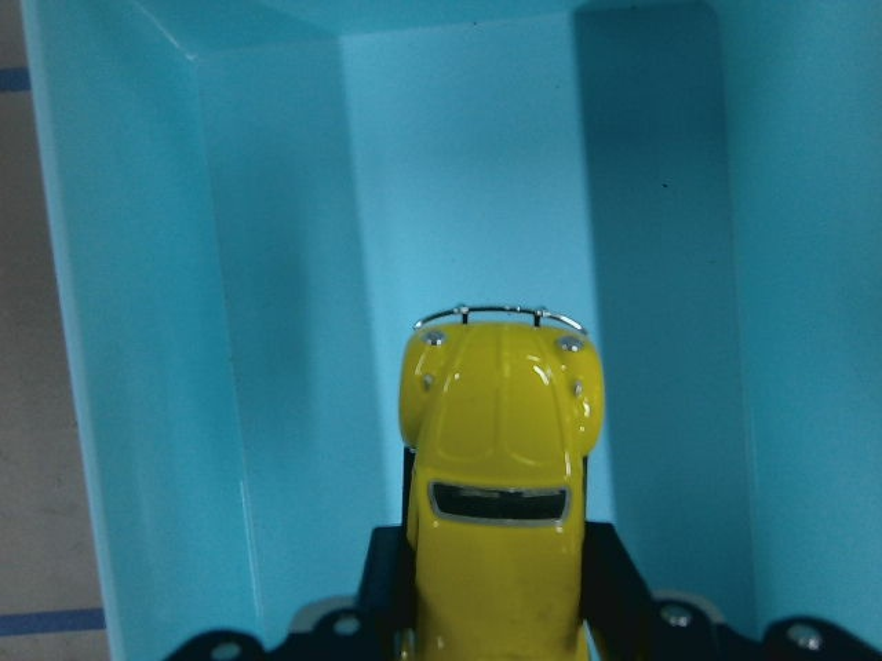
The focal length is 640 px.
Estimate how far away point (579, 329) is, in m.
0.240
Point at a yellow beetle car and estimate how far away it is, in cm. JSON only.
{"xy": [500, 395], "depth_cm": 13.4}
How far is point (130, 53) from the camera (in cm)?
20.8
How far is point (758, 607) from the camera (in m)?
0.258
